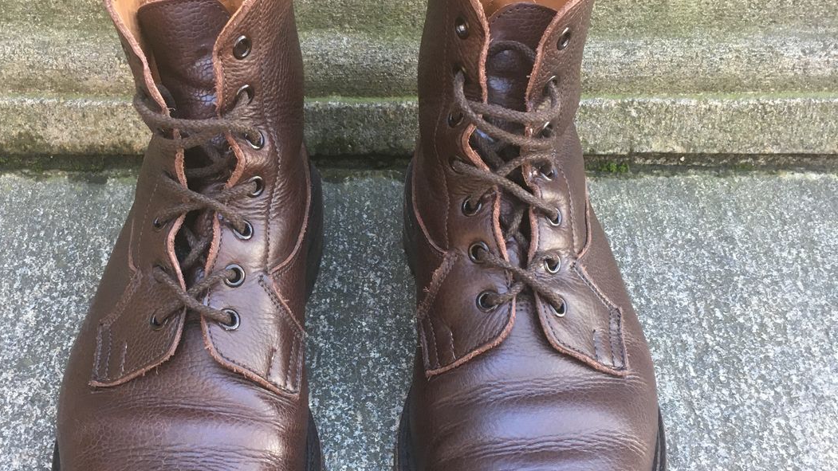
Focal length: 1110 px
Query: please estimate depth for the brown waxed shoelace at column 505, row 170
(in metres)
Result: 0.522
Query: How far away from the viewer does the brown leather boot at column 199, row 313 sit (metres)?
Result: 0.501
